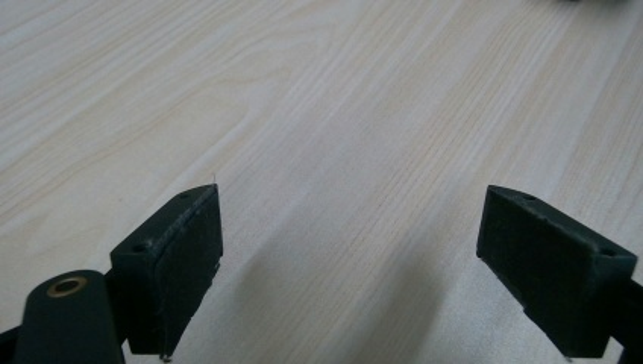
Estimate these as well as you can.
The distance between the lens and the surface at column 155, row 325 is 0.066 meters.
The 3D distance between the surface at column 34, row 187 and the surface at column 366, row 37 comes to 0.164 meters.
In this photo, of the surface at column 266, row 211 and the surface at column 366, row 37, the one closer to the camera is the surface at column 266, row 211.
